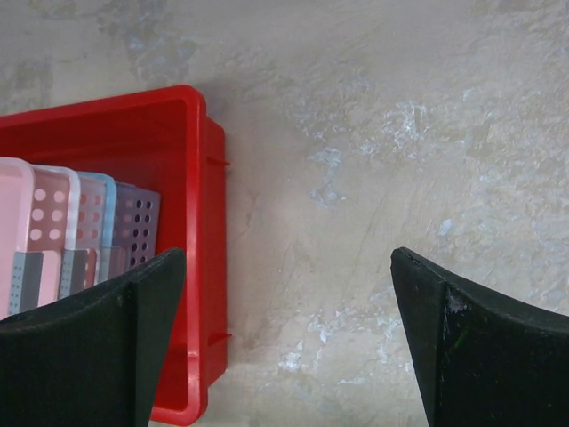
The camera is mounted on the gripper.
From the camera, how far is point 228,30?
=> About 15.0 inches.
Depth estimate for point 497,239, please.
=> About 11.4 inches.
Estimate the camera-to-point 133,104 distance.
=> About 12.6 inches.
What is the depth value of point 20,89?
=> About 19.0 inches.
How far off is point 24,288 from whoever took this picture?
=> About 9.5 inches.
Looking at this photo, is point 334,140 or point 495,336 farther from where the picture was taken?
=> Point 334,140.
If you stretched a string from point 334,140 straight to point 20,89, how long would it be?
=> About 18.0 inches.
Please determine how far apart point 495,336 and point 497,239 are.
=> About 10.0 inches.
